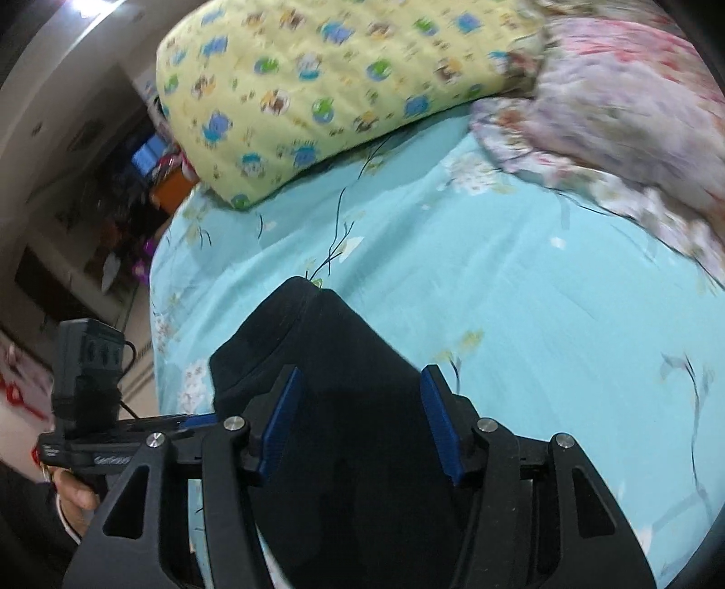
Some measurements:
* **the pants located at x=326, y=344 vs the point at x=199, y=475 nearer:** The point at x=199, y=475
* **the point at x=349, y=456 depth (from camera):** 13.7 cm
* **farther from lens, the point at x=166, y=249 or the point at x=511, y=446:** The point at x=166, y=249
* **the point at x=178, y=383 range from camera:** 25.1 cm
* **estimated depth of the point at x=190, y=341:** 26.8 cm
